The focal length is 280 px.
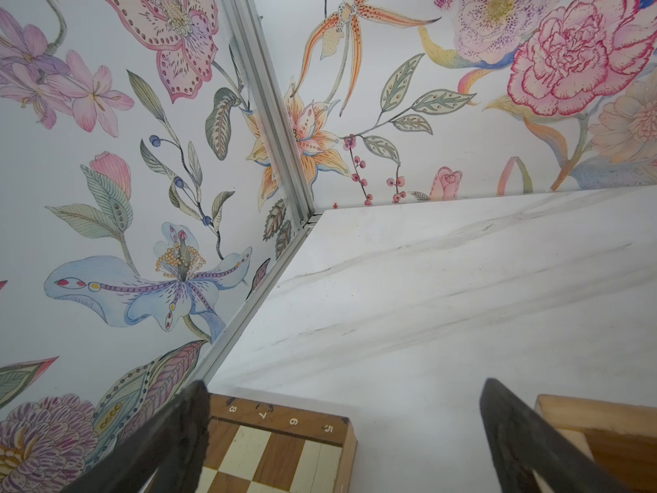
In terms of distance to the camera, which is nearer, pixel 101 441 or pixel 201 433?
pixel 201 433

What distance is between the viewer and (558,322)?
218 millimetres

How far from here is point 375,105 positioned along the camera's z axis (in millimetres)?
439

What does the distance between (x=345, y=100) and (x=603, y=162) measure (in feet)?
1.28

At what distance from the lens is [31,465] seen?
0.23m

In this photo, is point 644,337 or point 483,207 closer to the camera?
point 644,337

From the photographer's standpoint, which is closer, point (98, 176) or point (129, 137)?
point (98, 176)

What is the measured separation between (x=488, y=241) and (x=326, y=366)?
237 mm

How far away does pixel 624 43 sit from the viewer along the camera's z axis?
12.07 inches

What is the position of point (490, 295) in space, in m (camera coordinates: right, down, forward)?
(0.159, 0.045, 0.261)

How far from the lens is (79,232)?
0.26m

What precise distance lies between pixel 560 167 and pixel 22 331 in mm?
629

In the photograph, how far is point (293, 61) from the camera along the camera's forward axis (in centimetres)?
44.5

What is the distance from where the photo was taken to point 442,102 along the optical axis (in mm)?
405

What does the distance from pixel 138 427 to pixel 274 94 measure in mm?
459

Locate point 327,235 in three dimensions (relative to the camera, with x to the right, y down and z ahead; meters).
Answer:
(0.000, -0.017, 0.440)

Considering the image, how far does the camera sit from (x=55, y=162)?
247 millimetres

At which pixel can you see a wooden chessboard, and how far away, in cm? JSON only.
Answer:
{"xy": [272, 452], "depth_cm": 17.7}
